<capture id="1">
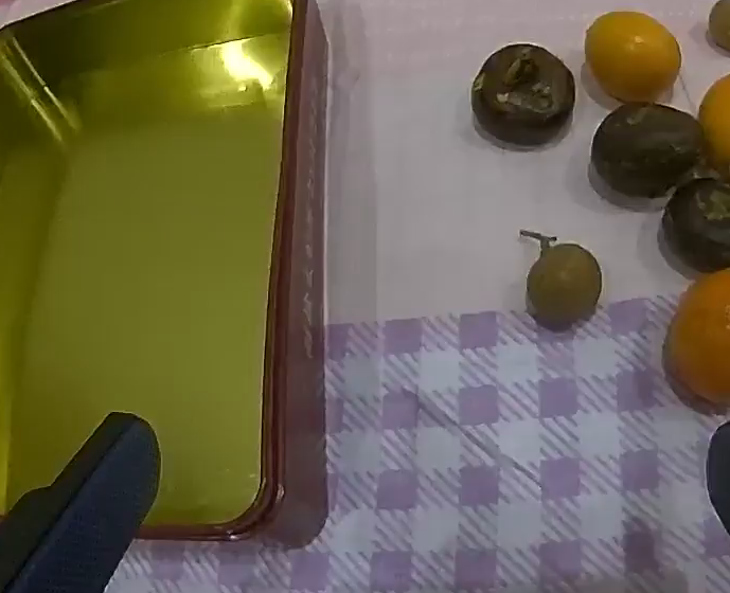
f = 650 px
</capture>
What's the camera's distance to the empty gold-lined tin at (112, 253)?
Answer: 0.261 m.
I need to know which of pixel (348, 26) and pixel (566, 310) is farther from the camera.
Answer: Pixel (348, 26).
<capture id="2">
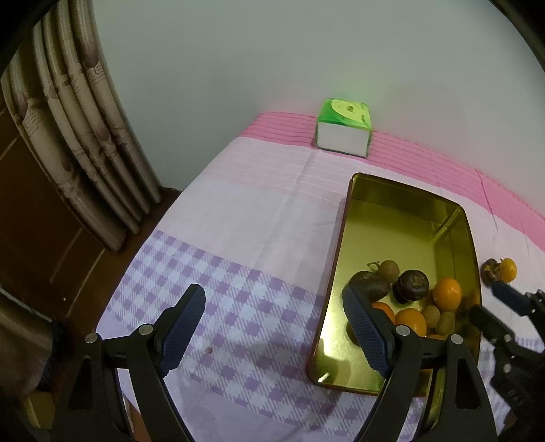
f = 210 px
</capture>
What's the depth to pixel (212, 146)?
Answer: 0.642 m.
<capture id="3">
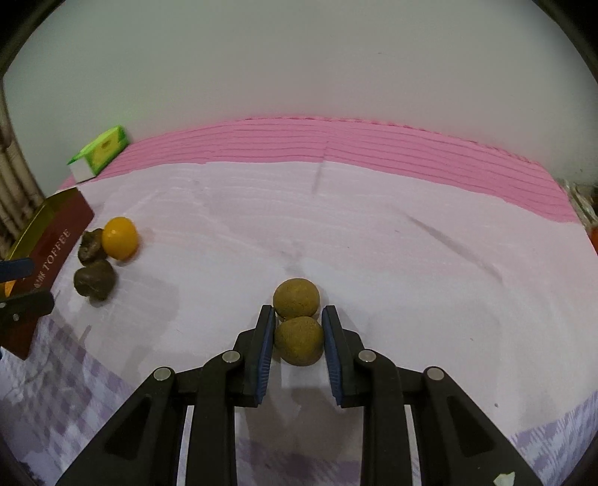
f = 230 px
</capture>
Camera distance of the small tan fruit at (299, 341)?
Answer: 0.096 m.
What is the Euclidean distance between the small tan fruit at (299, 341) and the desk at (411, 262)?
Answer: 0.097 m.
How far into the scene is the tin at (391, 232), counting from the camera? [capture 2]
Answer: 0.240 m.
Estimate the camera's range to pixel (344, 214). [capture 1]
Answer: 0.248 m.
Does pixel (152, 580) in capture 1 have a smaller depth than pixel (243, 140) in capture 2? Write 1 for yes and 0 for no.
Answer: 1
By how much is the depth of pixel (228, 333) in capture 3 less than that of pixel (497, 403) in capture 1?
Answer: 0.080 m.
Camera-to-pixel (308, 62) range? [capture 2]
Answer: 0.329 m.
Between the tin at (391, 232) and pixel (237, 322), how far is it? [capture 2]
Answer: 0.213 m.
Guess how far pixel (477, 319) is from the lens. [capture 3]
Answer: 0.113 m.
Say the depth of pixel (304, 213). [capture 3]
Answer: 0.181 m.
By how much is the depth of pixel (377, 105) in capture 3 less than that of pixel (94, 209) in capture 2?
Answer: 0.376 m.
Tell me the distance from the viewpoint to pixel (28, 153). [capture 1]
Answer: 0.300 m.
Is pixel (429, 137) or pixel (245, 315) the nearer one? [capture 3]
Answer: Pixel (245, 315).
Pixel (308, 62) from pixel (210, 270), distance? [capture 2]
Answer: 0.433 m.
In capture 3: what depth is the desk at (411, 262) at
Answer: 0.145 m.
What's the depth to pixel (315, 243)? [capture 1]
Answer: 0.229 m.
